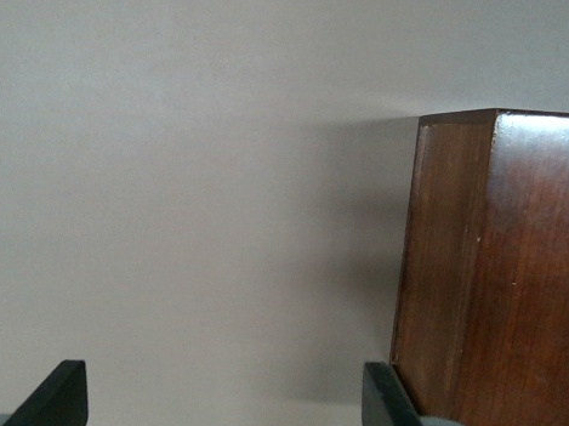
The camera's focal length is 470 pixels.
### What margin of depth does the spot at pixel (233,321) have over the spot at pixel (516,385)? (in cm) Answer in JSON.
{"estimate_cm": 20.4}

### Nearer to camera: the spot at pixel (155,113), or the spot at pixel (485,331)? Answer in JSON.
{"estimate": "spot at pixel (485,331)"}

### How far does the spot at pixel (115,390) lie from the point of view of this shot? (in cm) Answer in JSON.
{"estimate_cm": 66.1}

### Depth to the spot at pixel (39,364), please. (in cm) Answer in JSON.
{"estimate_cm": 65.1}

### Estimate the distance from the camera to the spot at pixel (345,416). (in cm) Answer in JSON.
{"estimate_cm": 67.8}

